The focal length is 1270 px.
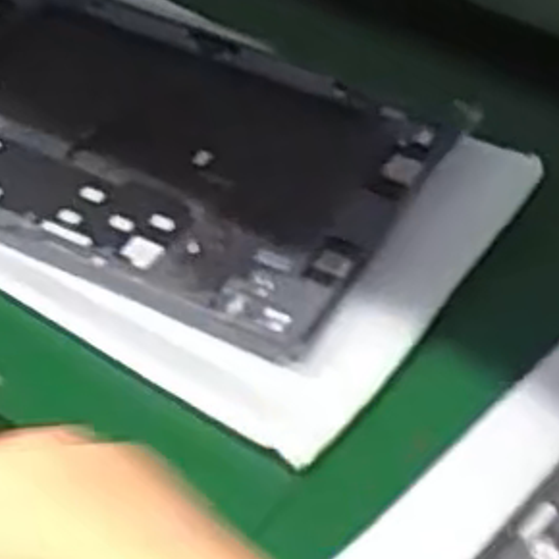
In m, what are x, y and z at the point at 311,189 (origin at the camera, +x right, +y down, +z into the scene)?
(0.013, -0.037, 0.528)

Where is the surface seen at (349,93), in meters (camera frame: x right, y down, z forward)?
(0.032, -0.086, 0.581)

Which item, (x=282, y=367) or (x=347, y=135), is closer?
(x=282, y=367)

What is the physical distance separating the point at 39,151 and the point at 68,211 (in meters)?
0.045

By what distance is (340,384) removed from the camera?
18.04 inches

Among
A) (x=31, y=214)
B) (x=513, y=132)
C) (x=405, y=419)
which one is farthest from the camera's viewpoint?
(x=513, y=132)

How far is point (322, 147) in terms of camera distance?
55.0 cm

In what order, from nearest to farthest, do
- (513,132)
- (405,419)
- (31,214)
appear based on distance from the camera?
1. (405,419)
2. (31,214)
3. (513,132)

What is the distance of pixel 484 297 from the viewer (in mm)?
497

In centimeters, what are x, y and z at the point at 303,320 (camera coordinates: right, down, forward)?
(0.9, 1.5, 47.8)

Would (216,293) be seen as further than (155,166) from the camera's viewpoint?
No

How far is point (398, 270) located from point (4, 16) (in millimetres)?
244

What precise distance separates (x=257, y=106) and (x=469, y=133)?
96 millimetres

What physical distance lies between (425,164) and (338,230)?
2.25 inches

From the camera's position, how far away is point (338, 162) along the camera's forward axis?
21.34 inches

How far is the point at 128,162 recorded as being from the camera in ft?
1.773

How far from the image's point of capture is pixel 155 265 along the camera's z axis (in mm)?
497

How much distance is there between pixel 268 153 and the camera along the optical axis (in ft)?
1.798

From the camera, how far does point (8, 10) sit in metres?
0.610

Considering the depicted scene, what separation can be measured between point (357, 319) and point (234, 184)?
91 mm

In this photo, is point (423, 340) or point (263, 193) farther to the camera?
point (263, 193)

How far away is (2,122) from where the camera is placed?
0.555 metres

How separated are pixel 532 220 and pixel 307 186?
0.309ft
